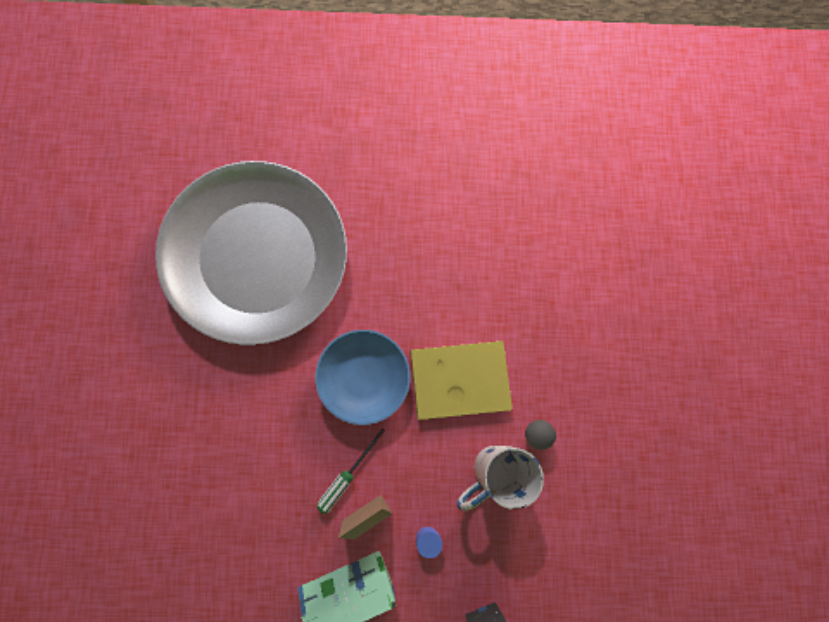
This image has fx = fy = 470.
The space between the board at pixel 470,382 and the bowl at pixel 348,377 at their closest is 1.4 centimeters.
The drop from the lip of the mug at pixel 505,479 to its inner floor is 8.1 centimeters.
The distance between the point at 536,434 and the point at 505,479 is 8.1 centimeters.
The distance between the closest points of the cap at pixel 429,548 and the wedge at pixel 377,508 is 4.4 centimeters.
